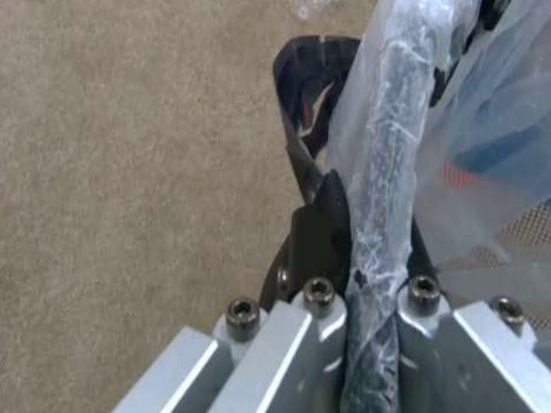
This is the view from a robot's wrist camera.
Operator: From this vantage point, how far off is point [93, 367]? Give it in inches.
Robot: Point [93, 367] sits 15.6 inches from the camera.
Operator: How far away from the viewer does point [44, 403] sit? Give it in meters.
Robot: The z-distance from the camera to point [44, 403] is 0.380 meters.
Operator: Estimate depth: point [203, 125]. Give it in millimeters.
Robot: Measured from the camera, point [203, 125] is 525 millimeters away.
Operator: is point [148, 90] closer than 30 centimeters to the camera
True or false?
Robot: False.
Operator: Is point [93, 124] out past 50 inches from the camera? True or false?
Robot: False.
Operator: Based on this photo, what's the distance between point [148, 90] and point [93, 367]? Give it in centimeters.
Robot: The real-world distance between point [148, 90] and point [93, 367] is approximately 27.8 centimeters.
